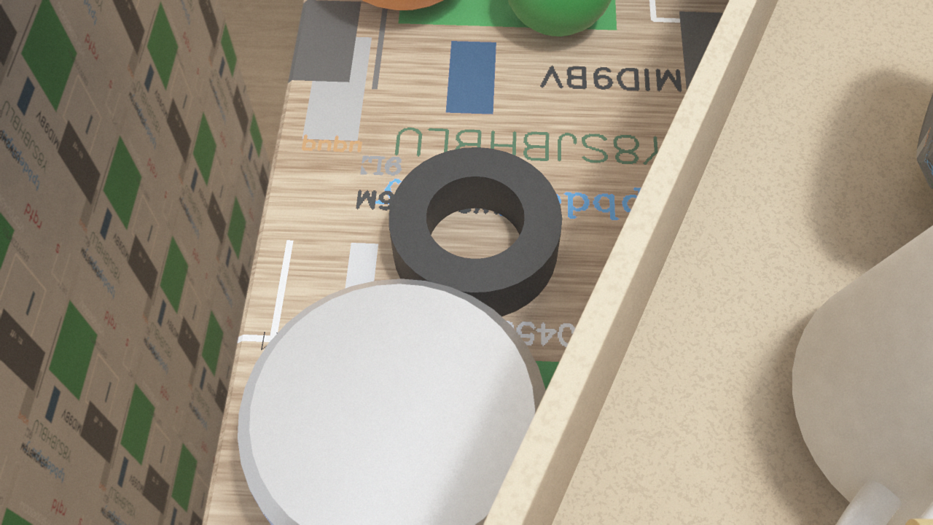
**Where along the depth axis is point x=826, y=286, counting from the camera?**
30.5 cm

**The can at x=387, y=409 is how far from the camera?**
25.0 cm

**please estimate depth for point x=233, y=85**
116.8 cm

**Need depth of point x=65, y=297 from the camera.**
73.3 cm

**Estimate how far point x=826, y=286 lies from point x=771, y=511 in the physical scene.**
8.0 cm

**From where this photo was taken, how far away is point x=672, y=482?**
27.1 cm

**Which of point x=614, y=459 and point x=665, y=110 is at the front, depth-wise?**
point x=614, y=459

